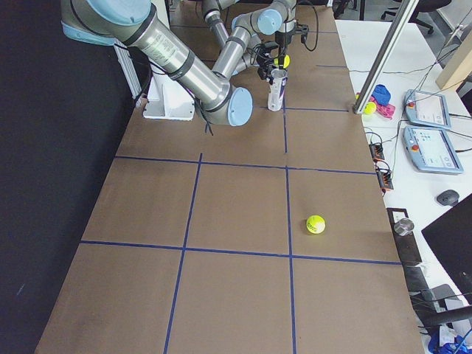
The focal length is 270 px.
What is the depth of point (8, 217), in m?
0.790
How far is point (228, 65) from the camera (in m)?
0.994
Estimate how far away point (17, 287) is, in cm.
86.2
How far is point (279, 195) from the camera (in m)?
1.158
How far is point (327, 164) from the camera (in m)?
1.258
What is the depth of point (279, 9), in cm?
95.3
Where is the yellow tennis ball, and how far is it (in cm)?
(316, 223), 101.4 cm
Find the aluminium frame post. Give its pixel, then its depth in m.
(399, 27), 1.059 m
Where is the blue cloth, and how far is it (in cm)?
(380, 93), 168.1 cm
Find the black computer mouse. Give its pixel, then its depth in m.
(448, 197), 1.245 m
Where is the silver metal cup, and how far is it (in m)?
(403, 226), 1.088 m
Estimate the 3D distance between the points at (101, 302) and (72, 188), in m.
0.467
